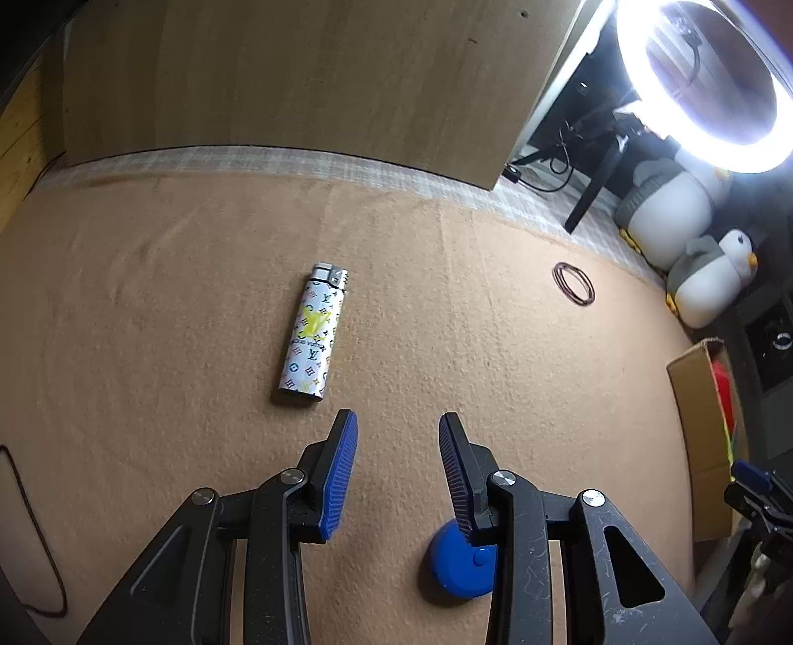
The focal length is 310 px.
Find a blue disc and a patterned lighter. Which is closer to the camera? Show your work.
Blue disc: pixel (464, 569), depth ≈ 11.7 cm
Patterned lighter: pixel (304, 375), depth ≈ 14.4 cm
Comparison: 11.7 < 14.4
Answer: blue disc
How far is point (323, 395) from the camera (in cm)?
15.3
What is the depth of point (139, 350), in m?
0.128
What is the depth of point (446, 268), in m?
0.219
